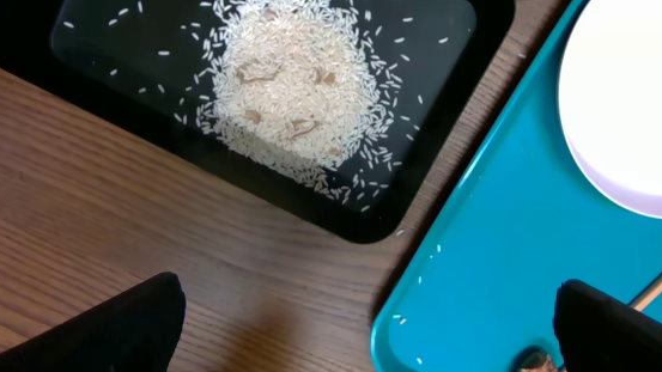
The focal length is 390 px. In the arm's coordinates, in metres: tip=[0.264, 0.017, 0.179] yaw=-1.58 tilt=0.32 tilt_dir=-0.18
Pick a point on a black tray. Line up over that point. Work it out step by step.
Black tray: at (35, 50)
Spot straight below the gripper: (354, 169)
Gap right in the picture ≈ -0.208 m
Gap up in the picture ≈ 0.078 m
Picture right, in the arm's axes = (cos(yaw), sin(yaw)) = (cos(-1.58), sin(-1.58)) = (-0.009, -1.000)
Picture up, in the arm's axes = (-sin(yaw), cos(yaw)) = (1.000, -0.009)
Move = gap right × picture right + gap up × picture up = -0.208 × (-0.009, -1.000) + 0.078 × (1.000, -0.009) = (0.080, 0.207) m
Goal = tip + move = (0.264, 0.017) + (0.080, 0.207) = (0.344, 0.224) m
Length of the move = √(0.080² + 0.207²) = 0.222 m
Lined up before the move (within 0.02 m)? 0.222 ≥ 0.02, so no
